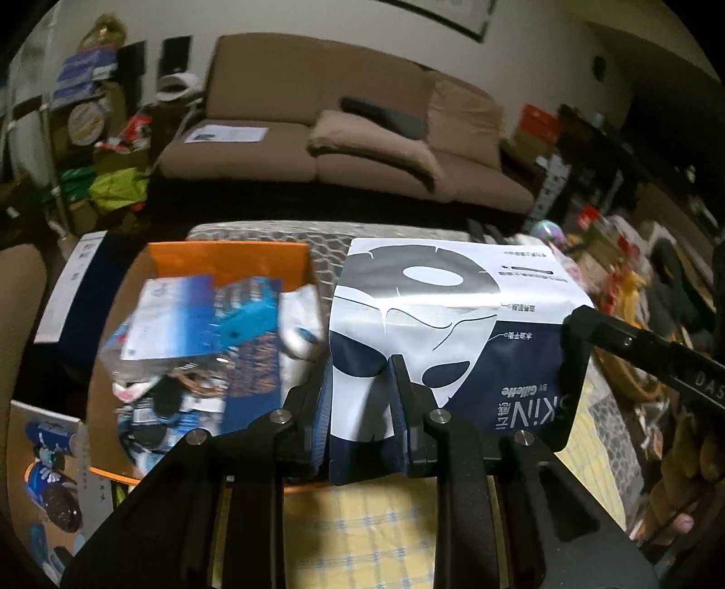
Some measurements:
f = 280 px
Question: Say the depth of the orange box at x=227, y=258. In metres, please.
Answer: Approx. 0.350 m.

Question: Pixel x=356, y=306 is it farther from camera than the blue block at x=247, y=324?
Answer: No.

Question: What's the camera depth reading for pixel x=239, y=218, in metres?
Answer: Approx. 1.025 m.

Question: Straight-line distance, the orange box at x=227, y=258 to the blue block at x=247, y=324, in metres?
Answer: Approx. 0.136 m.

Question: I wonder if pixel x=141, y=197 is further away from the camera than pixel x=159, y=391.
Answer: Yes.

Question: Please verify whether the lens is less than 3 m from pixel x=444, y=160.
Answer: Yes.

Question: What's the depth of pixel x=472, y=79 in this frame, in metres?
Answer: Approx. 1.458 m.

